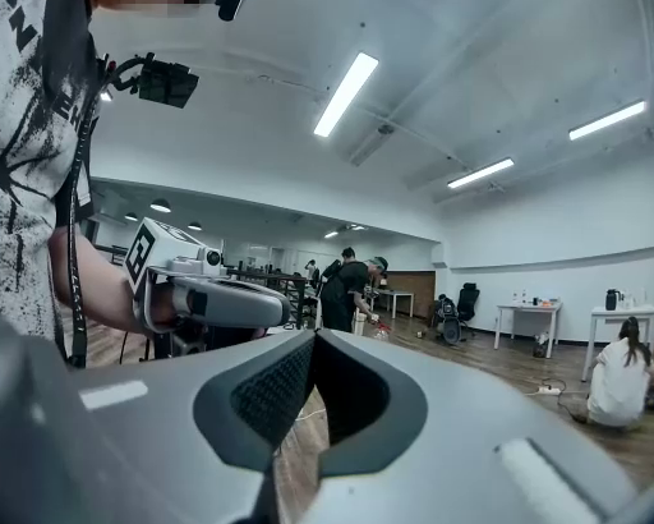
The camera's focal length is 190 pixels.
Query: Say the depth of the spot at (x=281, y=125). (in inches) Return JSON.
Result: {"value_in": 120.8}
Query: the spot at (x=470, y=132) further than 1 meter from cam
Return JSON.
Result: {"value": true}
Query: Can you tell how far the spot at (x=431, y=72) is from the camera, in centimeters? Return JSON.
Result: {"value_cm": 153.3}
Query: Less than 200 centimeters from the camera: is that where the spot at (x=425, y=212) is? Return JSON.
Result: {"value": false}
